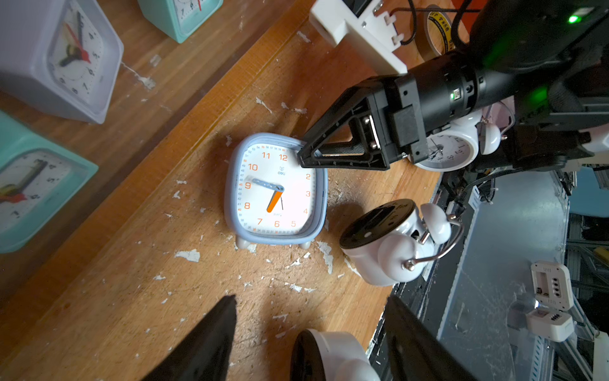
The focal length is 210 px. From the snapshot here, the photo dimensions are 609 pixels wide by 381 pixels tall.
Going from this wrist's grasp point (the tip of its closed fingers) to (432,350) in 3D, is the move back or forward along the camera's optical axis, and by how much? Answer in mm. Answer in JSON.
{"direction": "back", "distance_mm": 36}

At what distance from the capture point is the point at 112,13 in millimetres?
170

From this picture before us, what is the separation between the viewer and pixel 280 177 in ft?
0.636

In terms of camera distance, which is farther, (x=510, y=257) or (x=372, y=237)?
(x=510, y=257)

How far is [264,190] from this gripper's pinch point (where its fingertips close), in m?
0.107

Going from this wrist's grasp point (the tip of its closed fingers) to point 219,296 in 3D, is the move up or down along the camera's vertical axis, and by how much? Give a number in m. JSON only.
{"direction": "down", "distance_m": 0.042}

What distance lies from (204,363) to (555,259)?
87.7 cm

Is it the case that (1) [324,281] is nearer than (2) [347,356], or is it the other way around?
(2) [347,356]

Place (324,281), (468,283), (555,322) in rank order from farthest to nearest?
(555,322) → (468,283) → (324,281)

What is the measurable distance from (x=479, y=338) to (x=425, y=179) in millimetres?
283

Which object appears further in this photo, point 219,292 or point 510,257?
point 510,257

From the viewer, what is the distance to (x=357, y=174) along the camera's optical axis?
277mm

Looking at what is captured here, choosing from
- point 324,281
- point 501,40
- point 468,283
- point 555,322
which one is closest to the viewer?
point 501,40

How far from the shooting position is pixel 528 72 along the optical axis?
17.6cm

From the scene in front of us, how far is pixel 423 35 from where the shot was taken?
0.354 meters

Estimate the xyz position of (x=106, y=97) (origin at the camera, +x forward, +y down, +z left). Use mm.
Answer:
(144, -55, 136)

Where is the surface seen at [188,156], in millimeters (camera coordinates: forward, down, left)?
(172, -21, 97)

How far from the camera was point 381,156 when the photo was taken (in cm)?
19.2

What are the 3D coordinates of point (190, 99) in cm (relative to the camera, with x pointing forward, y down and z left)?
(19.0, -7.1, 10.5)

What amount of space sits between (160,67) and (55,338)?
0.197 metres

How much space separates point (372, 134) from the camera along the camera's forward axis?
0.184 m

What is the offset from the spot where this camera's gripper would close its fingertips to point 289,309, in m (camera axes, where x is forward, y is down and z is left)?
(0.121, 0.069, 0.019)

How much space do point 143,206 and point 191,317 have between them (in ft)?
0.308

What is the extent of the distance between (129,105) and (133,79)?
2.1 centimetres

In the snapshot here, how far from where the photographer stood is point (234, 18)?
0.216 meters

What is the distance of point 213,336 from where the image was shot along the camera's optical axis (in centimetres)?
7.4

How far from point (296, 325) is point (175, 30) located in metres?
0.267
